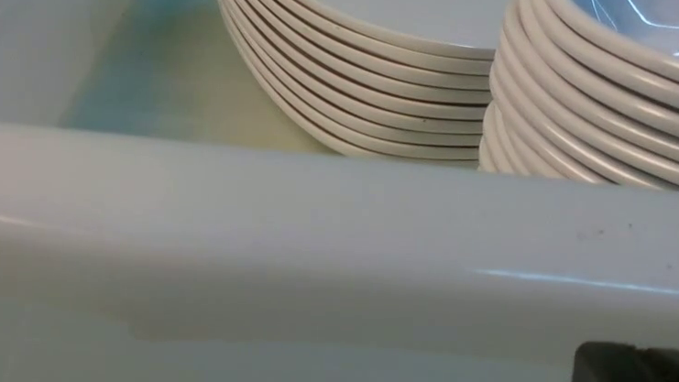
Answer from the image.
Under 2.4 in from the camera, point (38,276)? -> no
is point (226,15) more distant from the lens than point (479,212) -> yes
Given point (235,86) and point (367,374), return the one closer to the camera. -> point (367,374)
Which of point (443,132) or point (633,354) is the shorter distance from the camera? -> point (633,354)
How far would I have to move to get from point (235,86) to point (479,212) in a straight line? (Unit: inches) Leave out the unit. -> 13.3
